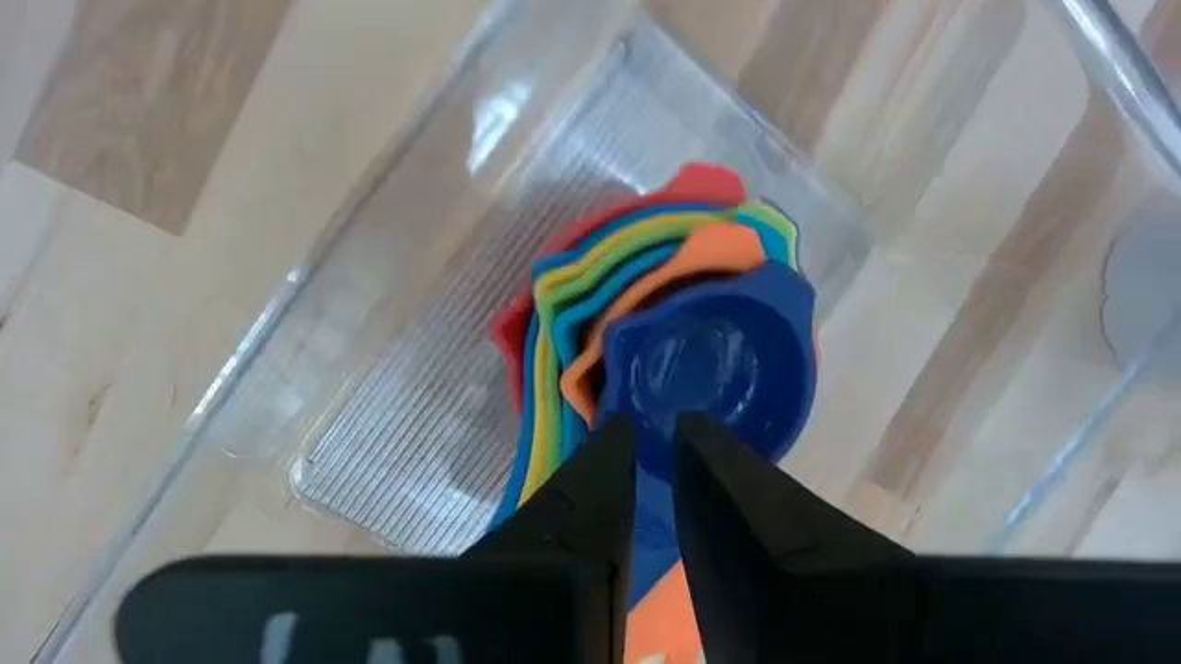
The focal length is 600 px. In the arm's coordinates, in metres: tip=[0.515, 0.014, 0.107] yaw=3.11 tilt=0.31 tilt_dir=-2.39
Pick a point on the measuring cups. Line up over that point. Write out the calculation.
Measuring cups: pixel (683, 332)
Going straight down, the gripper lands at: (612, 397)
Error right in the image ≈ 0.019 m
Error up in the image ≈ 0.014 m
Image right, in the arm's axes = (cos(yaw), sin(yaw)) = (cos(3.11), sin(3.11)) = (-1.000, 0.032)
Image up, in the arm's axes = (-sin(yaw), cos(yaw)) = (-0.032, -1.000)
Move = error right × image right + error up × image up = 0.019 × (-1.000, 0.032) + 0.014 × (-0.032, -1.000) = (-0.019, -0.013) m
Target = tip + move = (0.515, 0.014) + (-0.019, -0.013) = (0.496, 0.001) m
Length of the move = √((-0.019)² + (-0.013)²) = 0.023 m
Lined up to begin with (within 0.02 m)? 0.023 ≥ 0.02, so no
